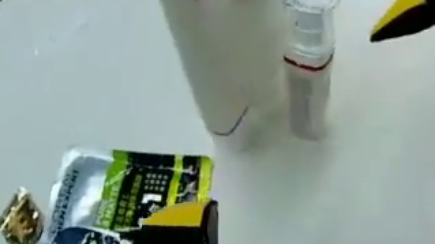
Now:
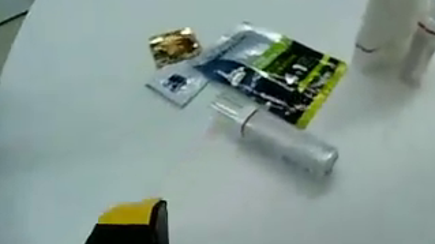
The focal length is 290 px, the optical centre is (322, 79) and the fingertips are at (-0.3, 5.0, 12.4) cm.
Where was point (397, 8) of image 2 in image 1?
[236, 46]
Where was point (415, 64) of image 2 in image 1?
[308, 114]
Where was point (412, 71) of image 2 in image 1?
[308, 124]
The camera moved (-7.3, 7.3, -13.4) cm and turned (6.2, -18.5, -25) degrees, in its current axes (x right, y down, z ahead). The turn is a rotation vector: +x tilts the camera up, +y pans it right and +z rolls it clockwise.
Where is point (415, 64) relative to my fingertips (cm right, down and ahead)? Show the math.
Match in image 1: (308, 114)
Lens distortion: small
Without the rotation = (308, 114) rotated by (-6.2, 18.5, 25) degrees = (380, 158)
Disparity in y = 158 - 64 = 94 px
Pixels from centre = 158 - 79 = 79 px
Depth = (focal length * move down - pixels from centre * move ahead) / disparity = (290 * 7.3 - 79 * (-13.4)) / 94 = (2117 - (-1058.6)) / 94 = 3175.6 / 94 = 33.8 cm
Right of the camera: about 11.2 cm
Down from the camera: about -1.8 cm
Offset = (right, down, depth) - fingertips = (11.2, -1.8, 33.8) - (-0.3, 5.0, 12.4) = (11.5, -6.8, 21.4) cm
Between the fingers? no
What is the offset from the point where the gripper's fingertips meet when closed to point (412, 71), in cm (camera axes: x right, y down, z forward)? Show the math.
Match in image 1: (308, 124)
Lens distortion: small
Without the rotation = (308, 124) rotated by (-6.2, 18.5, 25) degrees = (375, 168)
Disparity in y = 168 - 71 = 97 px
Pixels from centre = 168 - 79 = 89 px
Depth = (focal length * move down - pixels from centre * move ahead) / disparity = (290 * 7.3 - 89 * (-13.4)) / 97 = (2117 - (-1192.6)) / 97 = 3309.6 / 97 = 34.1 cm
Right of the camera: about 11.0 cm
Down from the camera: about -1.0 cm
Offset = (right, down, depth) - fingertips = (11.0, -1.0, 34.1) - (-0.3, 5.0, 12.4) = (11.3, -6.0, 21.7) cm
Between the fingers? no
